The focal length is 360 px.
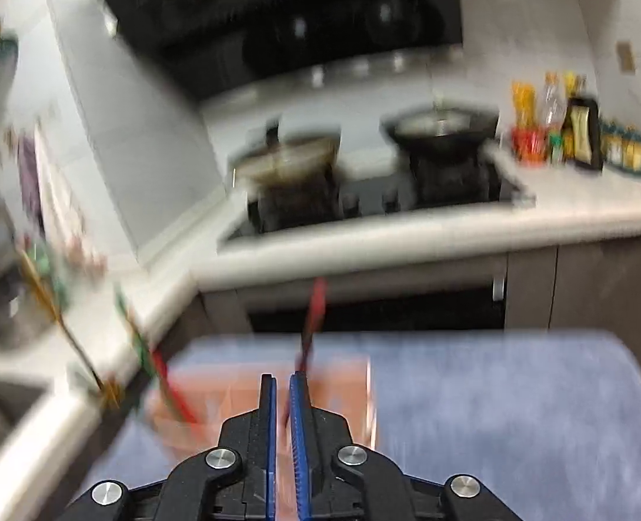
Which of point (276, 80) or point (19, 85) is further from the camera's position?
point (276, 80)

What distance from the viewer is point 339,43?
0.94m

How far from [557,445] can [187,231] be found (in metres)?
1.01

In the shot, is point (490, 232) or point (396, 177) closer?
point (490, 232)

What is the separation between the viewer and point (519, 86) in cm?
96.4

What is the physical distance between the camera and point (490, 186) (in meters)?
0.82

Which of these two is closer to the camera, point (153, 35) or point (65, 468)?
point (65, 468)

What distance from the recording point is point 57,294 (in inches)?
32.01

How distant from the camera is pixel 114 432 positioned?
47.6cm

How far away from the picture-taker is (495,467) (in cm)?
27.6

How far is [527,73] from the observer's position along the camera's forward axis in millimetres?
960

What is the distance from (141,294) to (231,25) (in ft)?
2.50

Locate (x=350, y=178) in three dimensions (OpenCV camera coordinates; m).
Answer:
(0.099, -0.266, 1.165)

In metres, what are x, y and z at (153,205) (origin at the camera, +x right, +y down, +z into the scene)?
(-0.440, -0.154, 0.891)

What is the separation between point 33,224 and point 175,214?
44.2cm

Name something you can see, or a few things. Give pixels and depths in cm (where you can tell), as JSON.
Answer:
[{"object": "cloth-covered table", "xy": [511, 430], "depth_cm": 30.8}, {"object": "yellowish chopstick", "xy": [64, 324]}, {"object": "red chopstick", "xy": [313, 312], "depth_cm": 24.7}, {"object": "pink utensil holder", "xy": [335, 389], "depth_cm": 27.1}]

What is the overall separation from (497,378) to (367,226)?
0.46 m

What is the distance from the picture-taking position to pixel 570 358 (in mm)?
371
